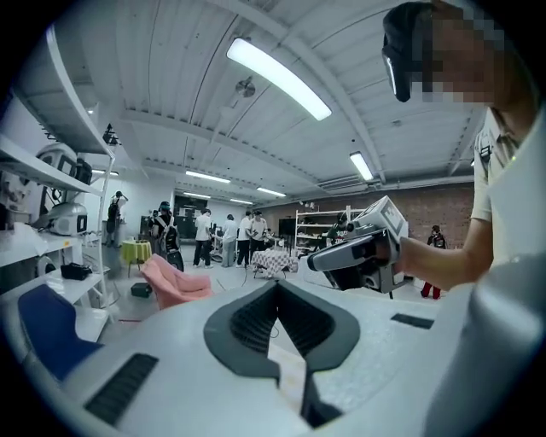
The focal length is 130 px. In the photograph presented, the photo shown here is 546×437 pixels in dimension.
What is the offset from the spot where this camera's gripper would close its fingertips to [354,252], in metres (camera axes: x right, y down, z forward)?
(0.113, -0.005, 0.068)

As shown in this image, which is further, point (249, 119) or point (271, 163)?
point (271, 163)

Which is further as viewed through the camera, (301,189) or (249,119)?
(301,189)

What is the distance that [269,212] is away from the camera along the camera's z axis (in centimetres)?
576.3

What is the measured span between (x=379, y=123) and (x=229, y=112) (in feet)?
7.618

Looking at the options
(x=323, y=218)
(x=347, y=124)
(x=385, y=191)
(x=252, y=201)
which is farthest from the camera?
(x=252, y=201)

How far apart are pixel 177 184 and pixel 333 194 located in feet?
18.474

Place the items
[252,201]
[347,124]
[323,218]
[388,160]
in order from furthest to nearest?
[252,201] > [323,218] > [388,160] > [347,124]

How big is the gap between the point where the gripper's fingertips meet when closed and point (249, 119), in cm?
237.6

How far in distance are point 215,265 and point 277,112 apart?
3.993 meters

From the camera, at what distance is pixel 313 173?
353.5cm

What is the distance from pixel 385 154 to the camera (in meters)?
2.124

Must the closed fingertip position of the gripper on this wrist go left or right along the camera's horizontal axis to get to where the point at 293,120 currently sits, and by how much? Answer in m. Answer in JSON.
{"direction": "right", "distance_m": 0.281}

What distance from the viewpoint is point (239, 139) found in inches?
88.72

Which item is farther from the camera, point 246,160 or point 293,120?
point 246,160

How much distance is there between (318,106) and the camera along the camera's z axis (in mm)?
1100

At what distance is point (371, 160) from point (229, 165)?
3505 millimetres

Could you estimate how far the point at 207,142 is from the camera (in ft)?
6.745

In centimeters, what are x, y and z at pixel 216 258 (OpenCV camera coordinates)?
(-200.4, 129.4, 417.1)

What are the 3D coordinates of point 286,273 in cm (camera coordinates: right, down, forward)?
(31.9, 147.2, 346.1)

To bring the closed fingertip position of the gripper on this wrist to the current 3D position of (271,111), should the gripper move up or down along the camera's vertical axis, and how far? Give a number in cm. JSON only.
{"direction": "up", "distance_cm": 167.0}

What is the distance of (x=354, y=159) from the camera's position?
198.2 cm

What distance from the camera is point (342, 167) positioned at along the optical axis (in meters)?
2.988

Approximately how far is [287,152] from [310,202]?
7.862 feet

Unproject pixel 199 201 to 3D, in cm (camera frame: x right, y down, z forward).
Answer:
(-301.3, -74.8, 476.4)

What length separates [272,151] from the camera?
264.6cm

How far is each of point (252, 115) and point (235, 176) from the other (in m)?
2.453
